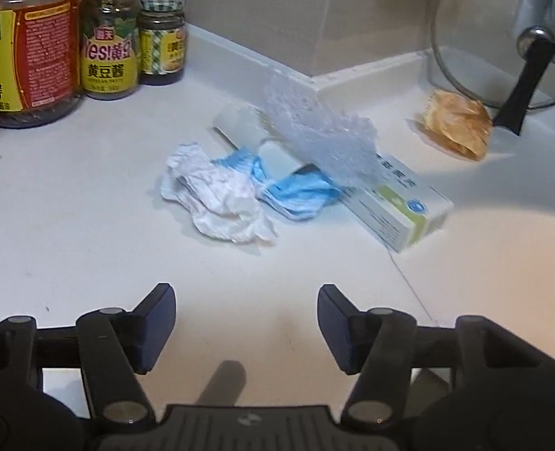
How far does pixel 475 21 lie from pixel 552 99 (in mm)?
204

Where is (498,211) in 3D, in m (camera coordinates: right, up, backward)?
(0.232, 0.011, -0.395)

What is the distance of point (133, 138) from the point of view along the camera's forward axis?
36.4 centimetres

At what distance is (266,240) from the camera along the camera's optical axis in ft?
0.99

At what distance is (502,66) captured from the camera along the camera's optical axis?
65.7 cm

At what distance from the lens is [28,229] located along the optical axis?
0.850ft

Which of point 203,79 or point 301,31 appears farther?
point 203,79

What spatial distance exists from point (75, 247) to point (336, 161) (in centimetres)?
19.5

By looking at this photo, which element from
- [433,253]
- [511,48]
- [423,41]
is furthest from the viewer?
[511,48]

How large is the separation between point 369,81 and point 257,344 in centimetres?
35.6

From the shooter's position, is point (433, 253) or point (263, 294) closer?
point (263, 294)

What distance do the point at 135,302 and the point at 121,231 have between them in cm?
6.2

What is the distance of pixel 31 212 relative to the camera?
10.65 inches

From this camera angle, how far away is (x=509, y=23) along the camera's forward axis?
2.012ft

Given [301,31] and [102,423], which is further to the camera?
[301,31]

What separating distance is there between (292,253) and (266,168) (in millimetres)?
74

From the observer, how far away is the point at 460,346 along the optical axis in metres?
0.08

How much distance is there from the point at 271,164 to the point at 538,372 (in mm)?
280

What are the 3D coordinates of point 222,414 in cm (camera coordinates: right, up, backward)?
(-0.8, -3.1, -6.3)

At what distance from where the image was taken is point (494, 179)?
1.458 ft

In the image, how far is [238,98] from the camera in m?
0.45

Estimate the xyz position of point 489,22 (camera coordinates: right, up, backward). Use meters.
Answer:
(0.400, 0.362, -0.635)

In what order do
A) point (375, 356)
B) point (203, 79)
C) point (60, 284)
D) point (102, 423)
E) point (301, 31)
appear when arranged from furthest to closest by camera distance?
1. point (203, 79)
2. point (301, 31)
3. point (60, 284)
4. point (375, 356)
5. point (102, 423)
